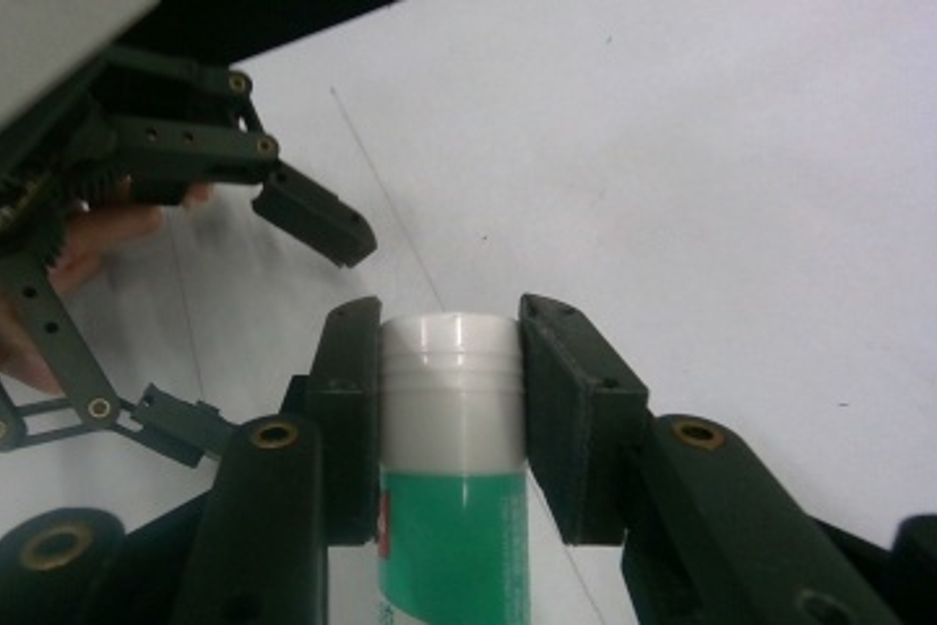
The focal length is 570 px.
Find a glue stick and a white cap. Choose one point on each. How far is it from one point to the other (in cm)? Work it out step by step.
Glue stick: pixel (451, 514), depth ≈ 7.1 cm
White cap: pixel (451, 360), depth ≈ 7.7 cm
Offset across the image ≈ 1.9 cm
Depth offset = 7.7 - 7.1 = 0.6 cm
Straight-line distance = sqrt(offset across the image^2 + depth offset^2) = sqrt(1.9^2 + 0.6^2) = 2.0 cm
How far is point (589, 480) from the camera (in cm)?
7.0
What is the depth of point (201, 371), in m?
0.21
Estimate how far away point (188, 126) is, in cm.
16.6
